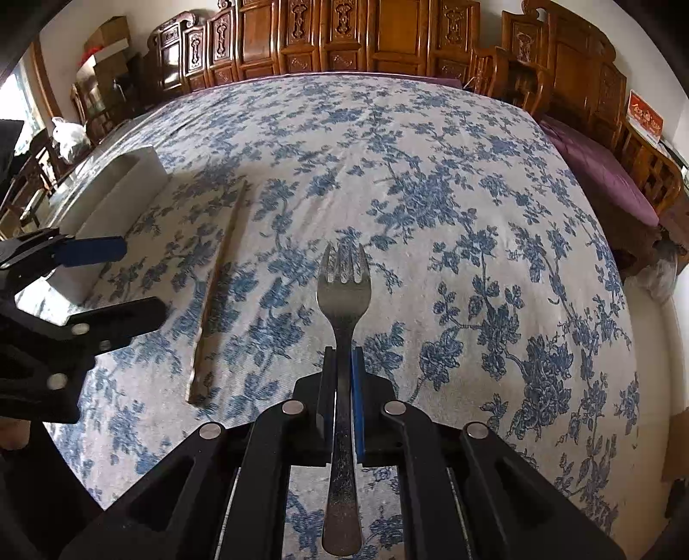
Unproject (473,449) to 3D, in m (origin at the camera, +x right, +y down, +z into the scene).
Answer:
(0.036, 0.044, 0.058)

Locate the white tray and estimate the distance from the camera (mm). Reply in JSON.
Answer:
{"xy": [128, 181], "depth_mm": 203}

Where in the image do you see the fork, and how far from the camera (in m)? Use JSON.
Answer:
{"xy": [342, 293], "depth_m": 0.129}

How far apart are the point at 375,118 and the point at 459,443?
1.226ft

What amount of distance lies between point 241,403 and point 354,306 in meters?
0.09

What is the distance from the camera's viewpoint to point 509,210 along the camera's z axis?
0.670 ft

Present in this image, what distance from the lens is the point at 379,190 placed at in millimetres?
219

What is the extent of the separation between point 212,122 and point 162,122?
0.27 m

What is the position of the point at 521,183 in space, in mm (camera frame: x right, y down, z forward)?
(198, -119, 228)

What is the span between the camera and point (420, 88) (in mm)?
405

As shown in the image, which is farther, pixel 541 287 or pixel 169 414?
pixel 541 287

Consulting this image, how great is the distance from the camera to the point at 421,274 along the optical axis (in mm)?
172

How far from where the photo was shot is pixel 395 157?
0.25 metres

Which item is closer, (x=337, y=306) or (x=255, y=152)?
(x=337, y=306)

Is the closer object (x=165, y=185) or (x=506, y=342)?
(x=506, y=342)

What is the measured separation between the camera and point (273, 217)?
209mm

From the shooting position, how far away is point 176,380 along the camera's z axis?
0.14 m

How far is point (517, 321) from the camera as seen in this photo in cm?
14.9

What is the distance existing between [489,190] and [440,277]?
130 mm
